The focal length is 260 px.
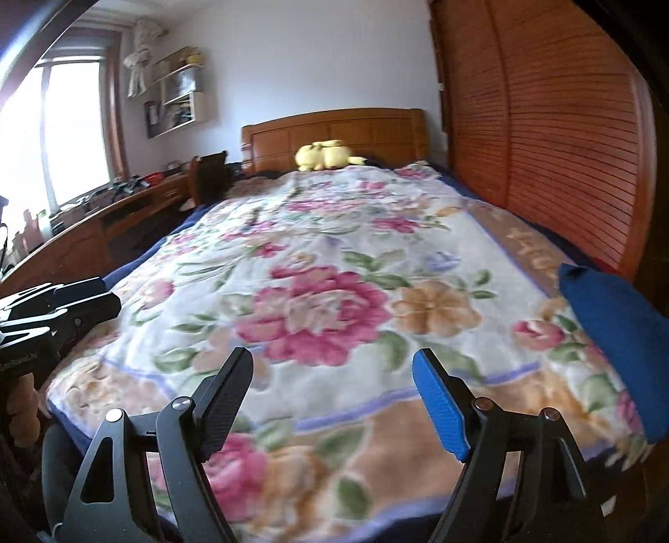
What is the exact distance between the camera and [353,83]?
1190mm

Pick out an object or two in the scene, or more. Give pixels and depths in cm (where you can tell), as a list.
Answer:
- blanket (327, 272): 33.4 cm
- wooden headboard (335, 133): 125.8 cm
- window (63, 125)
- chair (209, 171): 99.2 cm
- slatted wooden wardrobe (543, 125)
- yellow plush toy (323, 155): 100.8 cm

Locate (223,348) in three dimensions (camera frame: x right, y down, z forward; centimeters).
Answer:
(-10.6, 6.2, 22.0)

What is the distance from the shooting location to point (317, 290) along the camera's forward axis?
0.987 ft

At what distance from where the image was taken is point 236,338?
233mm

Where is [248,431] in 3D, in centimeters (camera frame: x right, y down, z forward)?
(-5.8, 9.8, 14.2)

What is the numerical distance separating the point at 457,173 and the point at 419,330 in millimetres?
1064

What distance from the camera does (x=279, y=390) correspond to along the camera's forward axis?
0.175 m

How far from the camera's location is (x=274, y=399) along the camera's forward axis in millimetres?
167

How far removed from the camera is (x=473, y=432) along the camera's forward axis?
0.060 metres

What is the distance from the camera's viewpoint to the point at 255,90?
122.5 cm

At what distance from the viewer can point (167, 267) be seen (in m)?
0.400

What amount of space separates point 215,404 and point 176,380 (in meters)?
0.157

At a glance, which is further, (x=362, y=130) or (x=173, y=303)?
(x=362, y=130)

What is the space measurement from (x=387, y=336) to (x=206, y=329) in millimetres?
185

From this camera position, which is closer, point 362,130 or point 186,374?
point 186,374

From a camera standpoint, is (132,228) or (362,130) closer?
(132,228)

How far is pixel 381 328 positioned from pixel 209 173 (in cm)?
111.6
